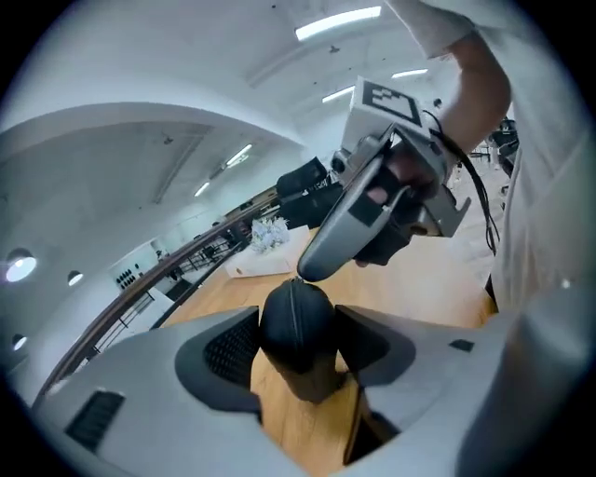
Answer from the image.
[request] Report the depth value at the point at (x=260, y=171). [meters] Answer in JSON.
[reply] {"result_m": 4.768}
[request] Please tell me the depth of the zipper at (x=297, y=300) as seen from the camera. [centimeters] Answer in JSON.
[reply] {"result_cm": 9.4}
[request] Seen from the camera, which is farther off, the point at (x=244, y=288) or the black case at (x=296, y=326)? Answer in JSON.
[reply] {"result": "point at (x=244, y=288)"}
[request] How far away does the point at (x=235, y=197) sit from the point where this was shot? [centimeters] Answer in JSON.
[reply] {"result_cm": 539.4}
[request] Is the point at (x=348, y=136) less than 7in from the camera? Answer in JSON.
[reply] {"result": true}
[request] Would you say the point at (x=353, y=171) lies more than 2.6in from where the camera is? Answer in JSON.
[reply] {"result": true}
